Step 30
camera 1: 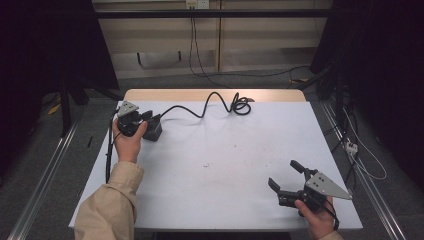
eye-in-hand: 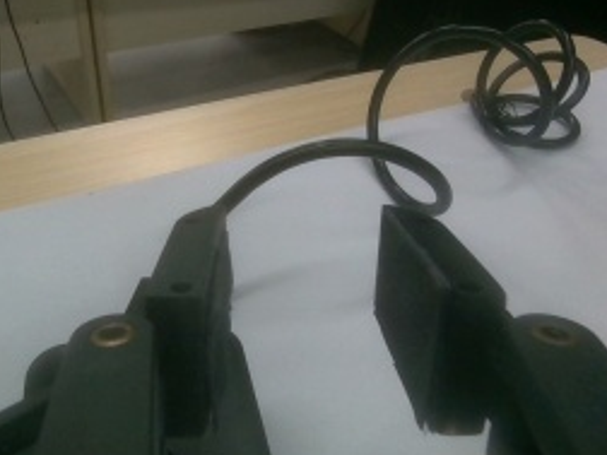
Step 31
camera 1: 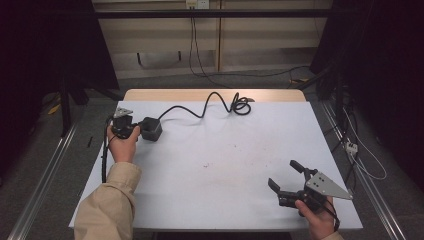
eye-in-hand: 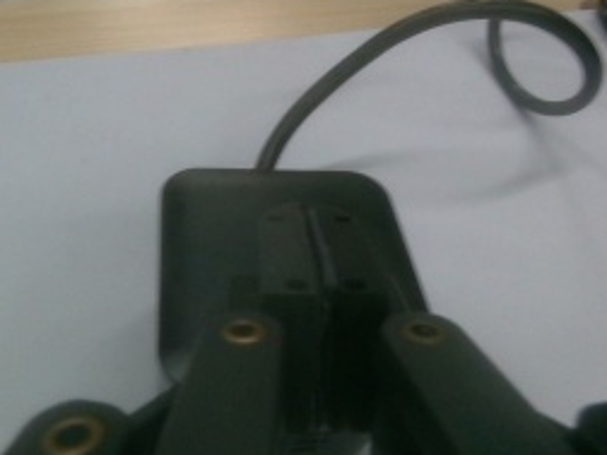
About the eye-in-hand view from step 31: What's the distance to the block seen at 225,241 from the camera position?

The block seen at 225,241 sits about 9.6cm away.

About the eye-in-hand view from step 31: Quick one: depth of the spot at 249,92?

The camera is 24.5cm from the spot at 249,92.

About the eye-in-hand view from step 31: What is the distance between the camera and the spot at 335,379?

8.2cm from the camera.

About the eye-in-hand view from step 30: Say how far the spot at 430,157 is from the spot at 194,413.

roughly 29.5cm

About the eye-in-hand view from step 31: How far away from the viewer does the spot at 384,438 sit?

The depth is 7.6cm.

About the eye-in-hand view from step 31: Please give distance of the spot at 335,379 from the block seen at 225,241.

roughly 3.2cm

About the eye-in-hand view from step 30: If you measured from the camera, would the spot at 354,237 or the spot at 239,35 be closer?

It's the spot at 354,237.

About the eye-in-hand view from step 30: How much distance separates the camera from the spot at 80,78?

Close to 137.2cm.

